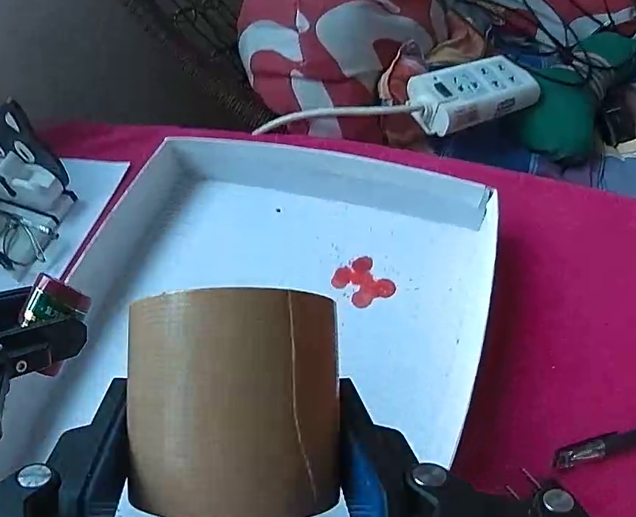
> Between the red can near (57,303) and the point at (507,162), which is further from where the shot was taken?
point at (507,162)
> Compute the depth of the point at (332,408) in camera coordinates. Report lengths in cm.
9
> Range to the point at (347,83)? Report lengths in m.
0.36
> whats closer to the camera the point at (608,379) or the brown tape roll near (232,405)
brown tape roll near (232,405)
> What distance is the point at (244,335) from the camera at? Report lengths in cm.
8
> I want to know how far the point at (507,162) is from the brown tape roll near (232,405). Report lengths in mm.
375
